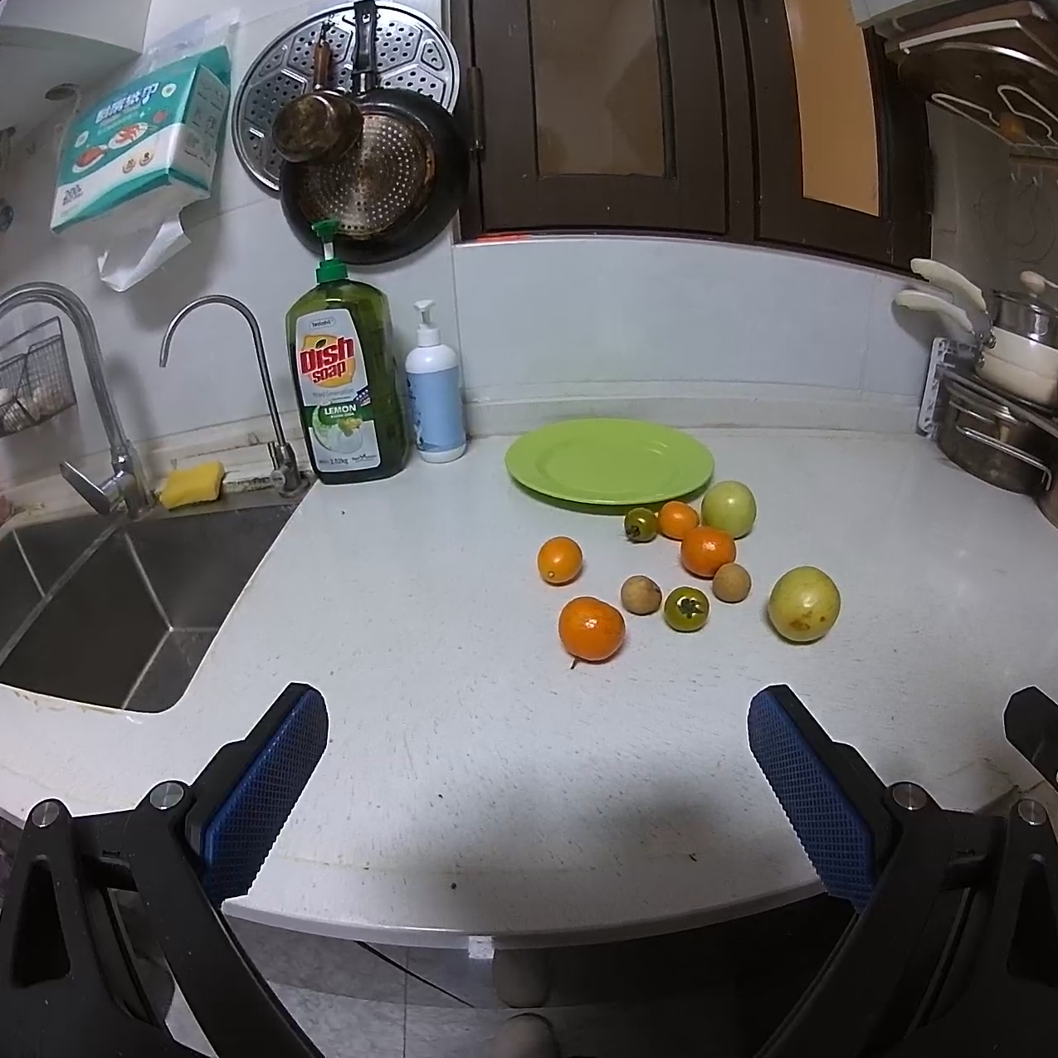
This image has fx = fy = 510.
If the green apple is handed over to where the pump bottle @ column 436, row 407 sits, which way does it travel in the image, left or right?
left

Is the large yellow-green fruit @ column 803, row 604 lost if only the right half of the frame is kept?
no

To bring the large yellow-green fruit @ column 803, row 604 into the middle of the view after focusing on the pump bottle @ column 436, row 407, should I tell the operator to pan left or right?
right

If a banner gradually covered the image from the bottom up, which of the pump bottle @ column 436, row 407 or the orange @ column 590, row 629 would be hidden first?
the orange

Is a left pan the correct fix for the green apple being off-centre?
no

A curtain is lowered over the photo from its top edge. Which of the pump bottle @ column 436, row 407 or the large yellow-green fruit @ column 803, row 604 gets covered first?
the pump bottle

